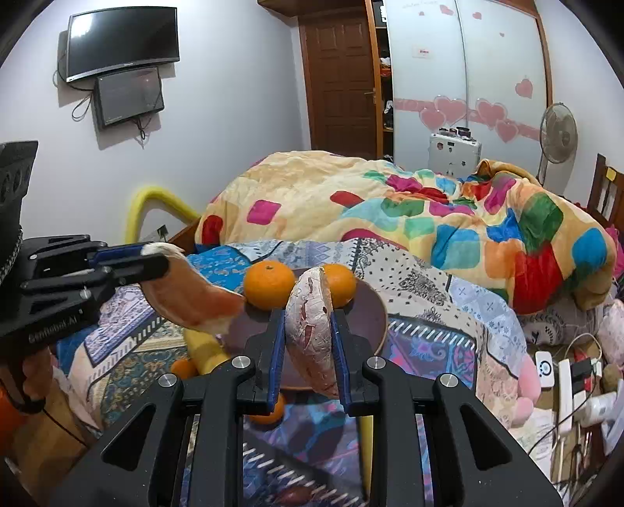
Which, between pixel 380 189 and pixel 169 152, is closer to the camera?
pixel 380 189

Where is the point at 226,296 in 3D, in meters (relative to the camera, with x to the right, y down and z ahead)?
(-0.070, 0.033, 0.205)

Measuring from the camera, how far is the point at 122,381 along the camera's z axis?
21.4cm

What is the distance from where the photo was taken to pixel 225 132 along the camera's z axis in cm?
157.4

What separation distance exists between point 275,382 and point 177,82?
170.2 centimetres

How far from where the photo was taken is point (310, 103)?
2359mm

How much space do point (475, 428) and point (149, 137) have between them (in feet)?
5.08

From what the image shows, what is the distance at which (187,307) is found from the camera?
0.587 feet

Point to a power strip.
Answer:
[565,385]

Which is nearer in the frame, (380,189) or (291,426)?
(291,426)

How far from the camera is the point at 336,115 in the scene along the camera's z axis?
2.33 metres

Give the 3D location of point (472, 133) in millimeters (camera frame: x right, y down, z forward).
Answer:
(1317, -985, 1358)

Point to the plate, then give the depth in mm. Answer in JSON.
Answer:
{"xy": [367, 316], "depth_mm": 277}

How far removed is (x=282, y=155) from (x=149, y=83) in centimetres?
92.9

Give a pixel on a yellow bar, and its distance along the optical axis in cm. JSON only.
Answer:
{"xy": [155, 192], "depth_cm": 113.6}

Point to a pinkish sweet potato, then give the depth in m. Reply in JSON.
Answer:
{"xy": [311, 324], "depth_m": 0.103}

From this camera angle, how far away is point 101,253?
4.87 inches

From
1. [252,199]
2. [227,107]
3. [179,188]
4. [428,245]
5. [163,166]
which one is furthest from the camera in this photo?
[227,107]

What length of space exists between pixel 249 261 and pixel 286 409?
360 mm

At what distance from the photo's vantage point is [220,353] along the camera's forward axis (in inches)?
8.74

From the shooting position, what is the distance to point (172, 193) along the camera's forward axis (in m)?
1.29

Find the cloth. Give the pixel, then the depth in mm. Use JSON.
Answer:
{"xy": [312, 432], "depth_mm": 178}
